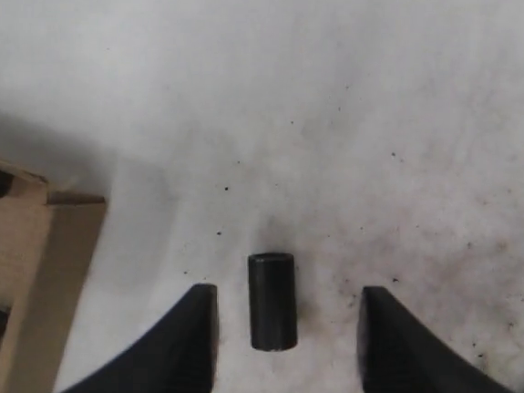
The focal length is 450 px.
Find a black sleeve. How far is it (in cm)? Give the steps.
Location: (272, 302)
Opposite edges: (270, 252), (274, 350)
Size in pixels = √((274 − 270)² + (350 − 252)²) = 98 px
Real size ≈ 3.5 cm
Distance from the camera = focal length × real size / size in pixels = 450 × 3.5 / 98 = 16.1 cm
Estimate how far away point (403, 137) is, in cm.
17.6
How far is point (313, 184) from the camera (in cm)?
17.9
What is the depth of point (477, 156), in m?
0.173
